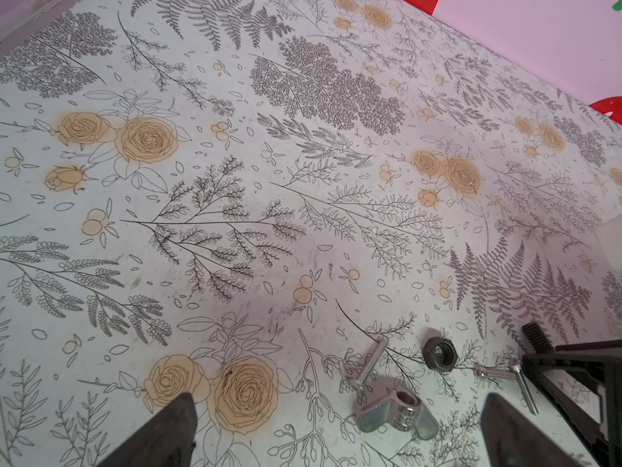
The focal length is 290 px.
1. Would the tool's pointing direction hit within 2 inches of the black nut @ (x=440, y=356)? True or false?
false
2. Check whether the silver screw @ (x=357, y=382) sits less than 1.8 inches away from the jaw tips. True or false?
false
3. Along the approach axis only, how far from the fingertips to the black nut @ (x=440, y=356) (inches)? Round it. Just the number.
4
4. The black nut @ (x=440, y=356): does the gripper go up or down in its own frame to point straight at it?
down
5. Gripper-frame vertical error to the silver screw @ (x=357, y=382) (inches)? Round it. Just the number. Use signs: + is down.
3
